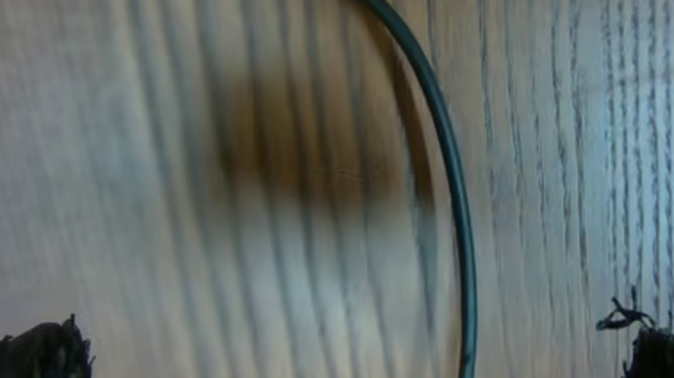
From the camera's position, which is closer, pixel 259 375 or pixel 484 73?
pixel 484 73

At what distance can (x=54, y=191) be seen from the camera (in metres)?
0.146

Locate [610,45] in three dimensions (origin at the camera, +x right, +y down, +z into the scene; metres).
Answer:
(0.066, -0.035, 0.135)

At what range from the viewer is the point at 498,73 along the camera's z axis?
0.448ft

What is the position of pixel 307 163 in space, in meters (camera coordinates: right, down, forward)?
(-0.007, -0.007, 0.144)

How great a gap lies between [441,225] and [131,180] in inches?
3.09

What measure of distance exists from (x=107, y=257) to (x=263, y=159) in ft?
0.157

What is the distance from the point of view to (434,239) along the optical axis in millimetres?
150

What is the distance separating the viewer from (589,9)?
5.20 inches

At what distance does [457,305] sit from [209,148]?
0.076 metres

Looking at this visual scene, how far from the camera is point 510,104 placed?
13.9 centimetres

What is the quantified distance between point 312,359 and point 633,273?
0.293 feet

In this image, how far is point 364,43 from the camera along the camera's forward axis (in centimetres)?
13.5

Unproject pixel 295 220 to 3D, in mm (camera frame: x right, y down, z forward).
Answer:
(-10, 8, 148)

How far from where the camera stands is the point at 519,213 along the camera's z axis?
5.81 inches

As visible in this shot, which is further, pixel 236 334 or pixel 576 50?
pixel 236 334

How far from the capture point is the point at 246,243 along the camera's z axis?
0.493 ft

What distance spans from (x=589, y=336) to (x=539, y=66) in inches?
3.00

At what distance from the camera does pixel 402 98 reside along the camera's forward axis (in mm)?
139

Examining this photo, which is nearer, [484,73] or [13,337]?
[484,73]

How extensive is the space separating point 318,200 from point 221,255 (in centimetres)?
2.9
